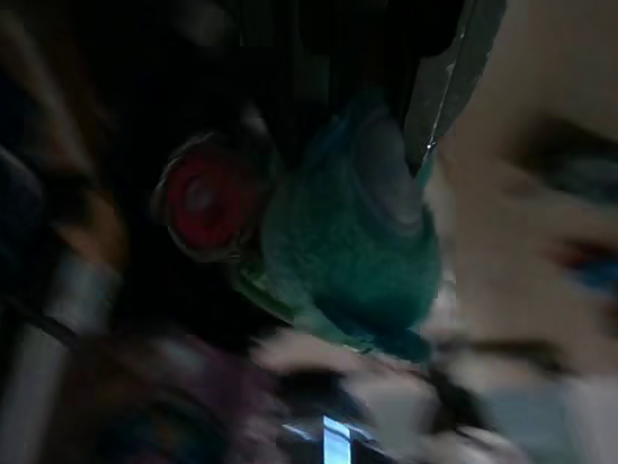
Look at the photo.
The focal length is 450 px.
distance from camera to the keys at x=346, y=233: 7.2 cm
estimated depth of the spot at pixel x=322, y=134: 7.4 cm
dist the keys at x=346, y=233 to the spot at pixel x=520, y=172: 30.7 cm
